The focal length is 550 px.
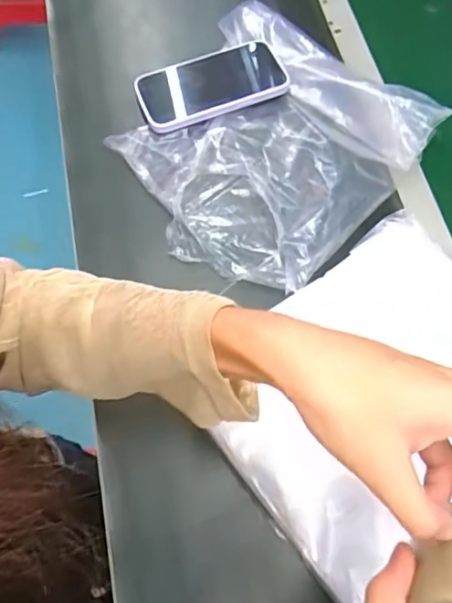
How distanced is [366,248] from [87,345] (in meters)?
0.26

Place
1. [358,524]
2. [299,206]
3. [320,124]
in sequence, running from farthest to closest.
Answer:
[320,124], [299,206], [358,524]

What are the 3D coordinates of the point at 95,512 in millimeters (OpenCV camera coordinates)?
(-108, 174, 466)

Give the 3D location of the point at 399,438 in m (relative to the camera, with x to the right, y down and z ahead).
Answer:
(0.072, 0.057, 0.230)

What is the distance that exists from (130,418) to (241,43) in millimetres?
405

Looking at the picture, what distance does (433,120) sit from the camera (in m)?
0.49

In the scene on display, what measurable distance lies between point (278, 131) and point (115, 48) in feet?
0.69

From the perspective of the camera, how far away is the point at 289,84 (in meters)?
0.55

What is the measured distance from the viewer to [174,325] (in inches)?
11.19

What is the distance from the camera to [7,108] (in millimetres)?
1646

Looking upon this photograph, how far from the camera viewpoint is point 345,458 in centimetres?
23.7

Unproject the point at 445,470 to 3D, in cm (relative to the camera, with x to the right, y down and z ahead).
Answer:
(10.5, 8.1, 26.5)

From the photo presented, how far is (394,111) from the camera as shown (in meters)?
0.49

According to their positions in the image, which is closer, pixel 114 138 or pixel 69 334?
pixel 69 334

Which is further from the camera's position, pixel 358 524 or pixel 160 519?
pixel 160 519

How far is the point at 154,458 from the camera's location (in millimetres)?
514

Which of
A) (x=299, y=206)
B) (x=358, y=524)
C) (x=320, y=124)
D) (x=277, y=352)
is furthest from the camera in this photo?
(x=320, y=124)

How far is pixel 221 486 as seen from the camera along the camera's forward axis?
20.03 inches

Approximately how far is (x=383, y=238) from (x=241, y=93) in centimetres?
20.9

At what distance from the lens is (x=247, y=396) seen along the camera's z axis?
37.3cm

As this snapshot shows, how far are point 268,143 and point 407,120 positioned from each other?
0.13m

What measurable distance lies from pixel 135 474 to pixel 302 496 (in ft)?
0.64

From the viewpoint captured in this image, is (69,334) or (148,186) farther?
(148,186)
